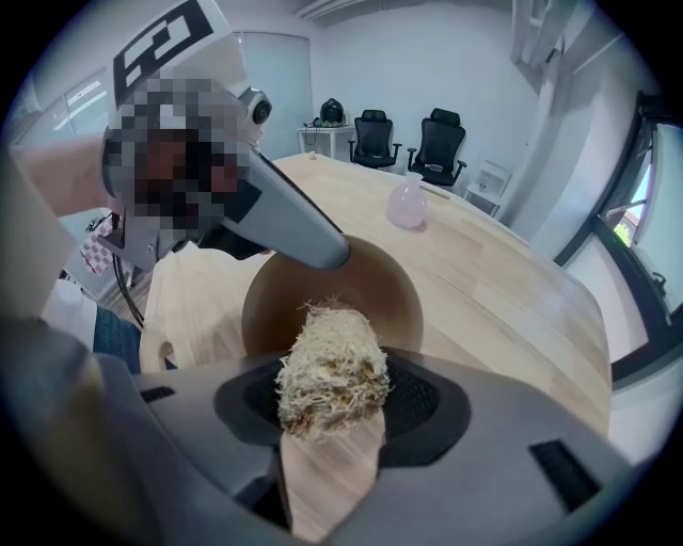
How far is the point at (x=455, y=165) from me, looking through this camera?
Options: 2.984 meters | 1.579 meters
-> 1.579 meters
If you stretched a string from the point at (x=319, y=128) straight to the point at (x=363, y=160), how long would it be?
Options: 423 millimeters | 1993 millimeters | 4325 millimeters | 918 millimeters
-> 918 millimeters
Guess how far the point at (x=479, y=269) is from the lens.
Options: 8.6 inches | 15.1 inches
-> 8.6 inches
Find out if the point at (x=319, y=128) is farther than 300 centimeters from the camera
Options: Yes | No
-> No
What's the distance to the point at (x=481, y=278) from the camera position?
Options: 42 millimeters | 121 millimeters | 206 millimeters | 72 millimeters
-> 206 millimeters
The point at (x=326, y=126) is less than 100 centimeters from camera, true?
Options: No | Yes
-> No
